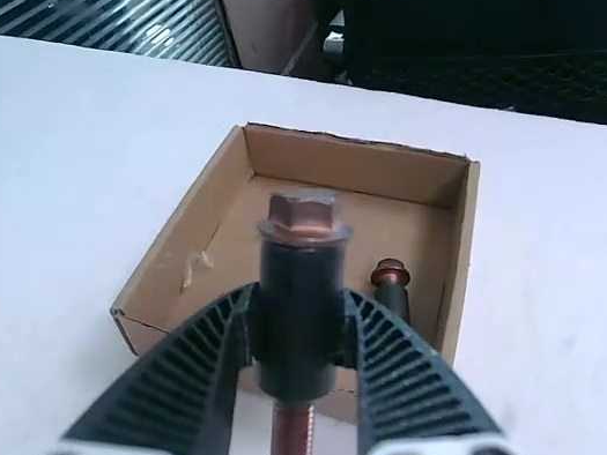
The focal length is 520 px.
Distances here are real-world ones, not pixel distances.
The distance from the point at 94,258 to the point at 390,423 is 29.7 cm.
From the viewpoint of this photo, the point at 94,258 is 33.9 cm away.
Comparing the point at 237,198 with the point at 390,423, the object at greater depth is the point at 237,198.
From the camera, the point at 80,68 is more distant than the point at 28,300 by 19.6 cm.
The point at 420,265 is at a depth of 31.4 cm.
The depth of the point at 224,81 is 47.6 cm.
